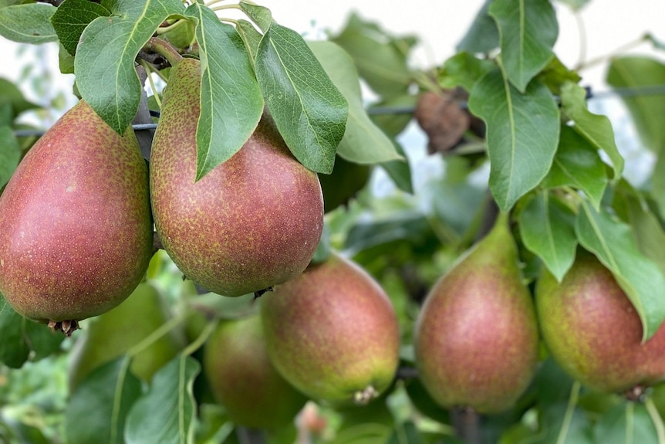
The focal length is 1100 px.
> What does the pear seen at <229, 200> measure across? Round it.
0.06 m
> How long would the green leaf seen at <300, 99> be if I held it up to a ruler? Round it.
0.06 m
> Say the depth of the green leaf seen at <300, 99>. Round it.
0.46 m
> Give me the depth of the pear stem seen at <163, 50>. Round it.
0.49 m
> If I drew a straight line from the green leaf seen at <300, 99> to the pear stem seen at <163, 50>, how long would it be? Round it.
0.08 m
